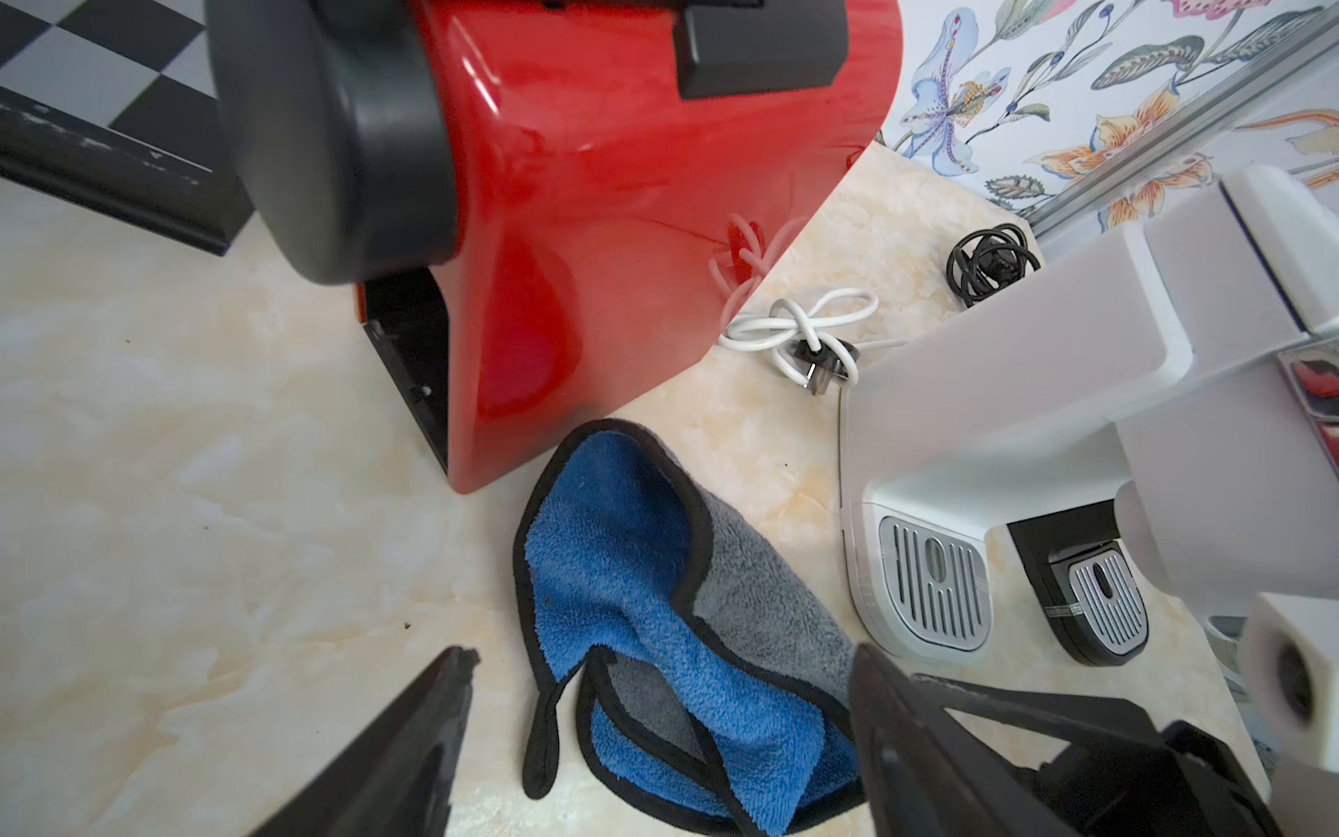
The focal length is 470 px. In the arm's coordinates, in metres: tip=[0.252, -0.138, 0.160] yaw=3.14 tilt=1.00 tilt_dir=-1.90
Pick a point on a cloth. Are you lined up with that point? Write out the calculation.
Cloth: pixel (722, 635)
Going straight down, the gripper lands at: (532, 663)
Error right in the picture ≈ 0.054 m
Error up in the picture ≈ 0.009 m
Picture right, in the arm's axes = (cos(yaw), sin(yaw)) = (cos(3.14), sin(3.14)) = (-1.000, 0.002)
Picture up, in the arm's axes = (-sin(yaw), cos(yaw)) = (-0.002, -1.000)
Move = error right · picture right + error up · picture up = 0.054 · (-1.000, 0.002) + 0.009 · (-0.002, -1.000) = (-0.054, -0.009) m
Goal = tip + move = (0.252, -0.138) + (-0.054, -0.009) = (0.198, -0.147) m
Length of the move = √((-0.054)² + (-0.009)²) = 0.055 m
Lined up (within 0.02 m)? 0.055 ≥ 0.02, so no
